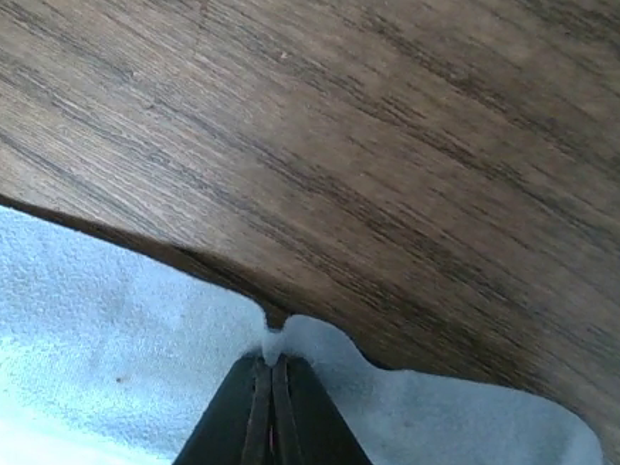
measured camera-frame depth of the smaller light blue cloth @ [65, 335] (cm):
9.4
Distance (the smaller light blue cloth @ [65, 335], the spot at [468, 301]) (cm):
6.8
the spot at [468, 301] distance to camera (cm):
9.1
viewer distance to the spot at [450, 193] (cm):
8.5
